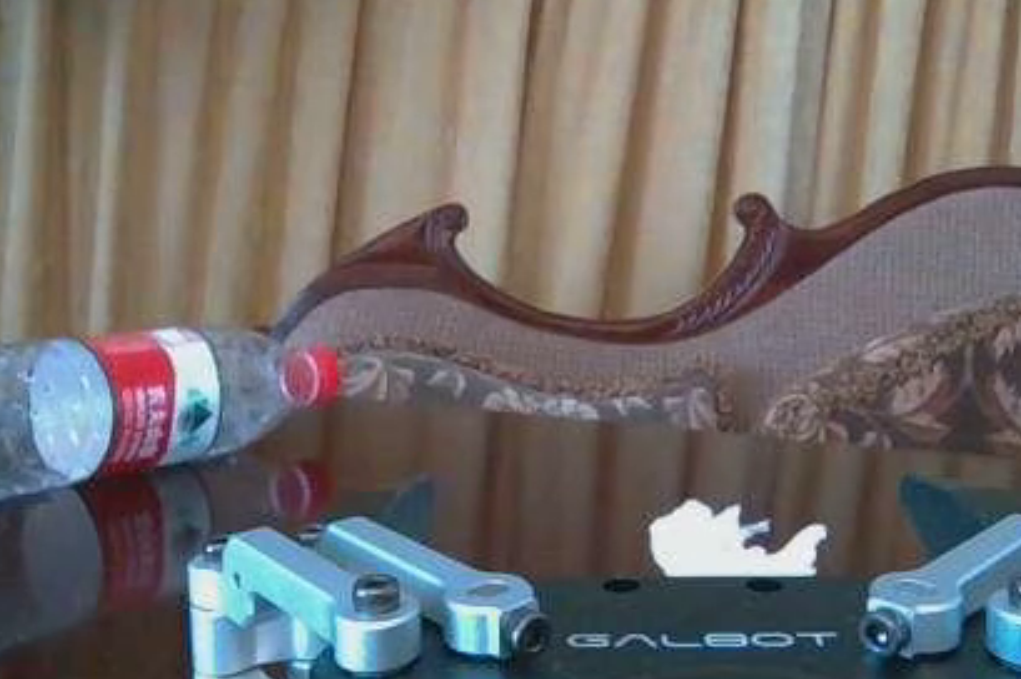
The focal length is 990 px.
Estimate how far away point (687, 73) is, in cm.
232.0
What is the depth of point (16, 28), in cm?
218.6
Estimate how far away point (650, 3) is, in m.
2.30
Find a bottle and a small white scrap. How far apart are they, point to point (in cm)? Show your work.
Bottle: pixel (8, 420), depth ≈ 38.6 cm
Small white scrap: pixel (697, 540), depth ≈ 37.8 cm
Offset in the image plane ≈ 27.5 cm
Depth offset = 38.6 − 37.8 = 0.8 cm
Straight-line distance = √(offset in the image plane² + depth offset²) = √(27.5² + 0.8²) = 27.5 cm
